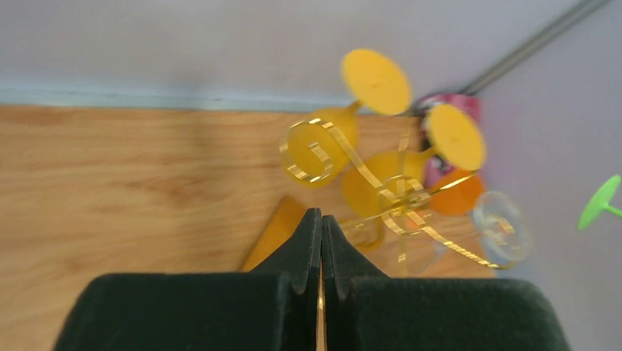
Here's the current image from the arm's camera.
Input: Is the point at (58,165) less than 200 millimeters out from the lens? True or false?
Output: False
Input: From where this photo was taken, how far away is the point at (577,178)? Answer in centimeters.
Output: ~67.3 centimeters
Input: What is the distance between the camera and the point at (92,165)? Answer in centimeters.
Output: ~49.0 centimeters
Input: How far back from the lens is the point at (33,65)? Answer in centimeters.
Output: ~46.7 centimeters
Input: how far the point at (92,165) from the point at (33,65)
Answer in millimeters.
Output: ~152 millimeters
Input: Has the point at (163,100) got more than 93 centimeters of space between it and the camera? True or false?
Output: False
